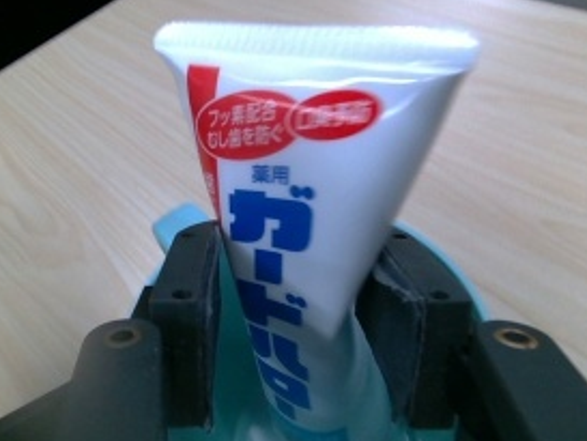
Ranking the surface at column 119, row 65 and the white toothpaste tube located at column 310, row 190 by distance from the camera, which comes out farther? the surface at column 119, row 65
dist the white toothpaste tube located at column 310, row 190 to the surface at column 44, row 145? 316 mm
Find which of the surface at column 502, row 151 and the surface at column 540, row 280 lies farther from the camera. the surface at column 502, row 151
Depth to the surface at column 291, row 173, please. 73 mm
